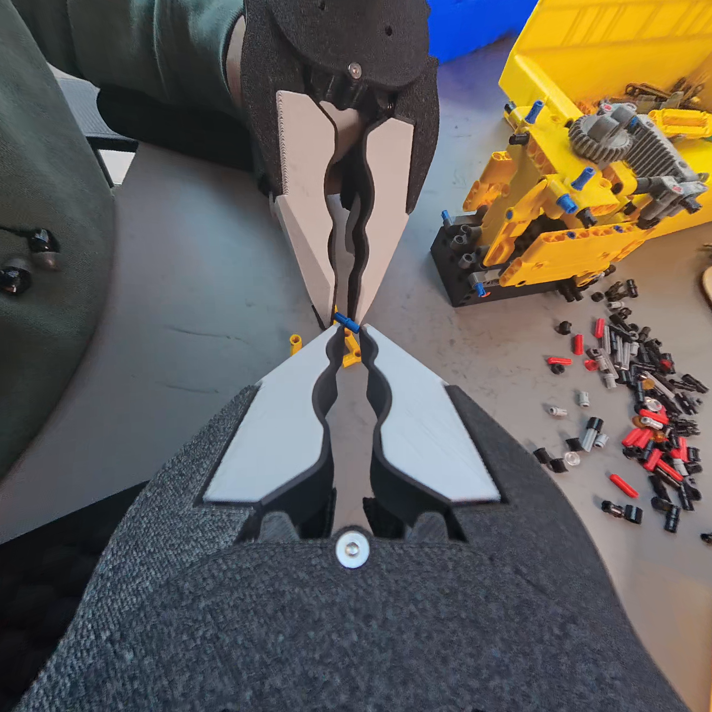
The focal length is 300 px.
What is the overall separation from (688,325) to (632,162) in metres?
0.15

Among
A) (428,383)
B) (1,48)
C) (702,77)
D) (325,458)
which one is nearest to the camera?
(325,458)

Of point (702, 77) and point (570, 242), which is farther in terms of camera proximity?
point (702, 77)

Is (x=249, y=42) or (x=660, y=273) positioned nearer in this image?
(x=249, y=42)

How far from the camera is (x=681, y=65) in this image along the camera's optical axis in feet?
1.13

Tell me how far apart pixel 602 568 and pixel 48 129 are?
1.007 feet

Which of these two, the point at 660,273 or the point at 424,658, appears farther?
the point at 660,273

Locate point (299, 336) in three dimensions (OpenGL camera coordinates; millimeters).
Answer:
(-37, 13, -194)

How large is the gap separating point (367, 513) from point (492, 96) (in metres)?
0.43

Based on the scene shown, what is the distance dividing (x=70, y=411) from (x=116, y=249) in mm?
115

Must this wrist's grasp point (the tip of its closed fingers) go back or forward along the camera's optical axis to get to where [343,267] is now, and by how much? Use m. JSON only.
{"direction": "forward", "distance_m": 0.075}

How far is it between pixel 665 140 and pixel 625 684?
0.791 feet

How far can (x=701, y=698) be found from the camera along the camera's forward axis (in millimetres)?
152

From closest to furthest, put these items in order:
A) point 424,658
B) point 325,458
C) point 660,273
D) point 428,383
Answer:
point 424,658 → point 325,458 → point 428,383 → point 660,273

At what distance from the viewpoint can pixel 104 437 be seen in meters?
0.17

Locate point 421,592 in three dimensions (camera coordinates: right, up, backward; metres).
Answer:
(0.010, -0.037, -0.047)

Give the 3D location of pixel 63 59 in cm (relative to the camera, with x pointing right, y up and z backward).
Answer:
(-22.3, 22.6, -22.8)

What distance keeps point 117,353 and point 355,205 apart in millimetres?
170

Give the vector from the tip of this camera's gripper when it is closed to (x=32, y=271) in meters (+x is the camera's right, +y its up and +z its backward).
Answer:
(-0.169, 0.030, -0.003)

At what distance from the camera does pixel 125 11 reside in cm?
20.0

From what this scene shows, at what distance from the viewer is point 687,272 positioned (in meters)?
0.26

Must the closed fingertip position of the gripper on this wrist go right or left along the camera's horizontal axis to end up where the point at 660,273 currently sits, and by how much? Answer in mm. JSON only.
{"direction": "right", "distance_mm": 263}

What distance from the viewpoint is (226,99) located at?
206 mm

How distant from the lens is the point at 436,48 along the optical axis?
31.8 cm

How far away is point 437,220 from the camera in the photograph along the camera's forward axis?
25.5 centimetres

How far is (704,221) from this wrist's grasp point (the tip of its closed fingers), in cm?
36.6

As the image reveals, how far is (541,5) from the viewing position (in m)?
0.25
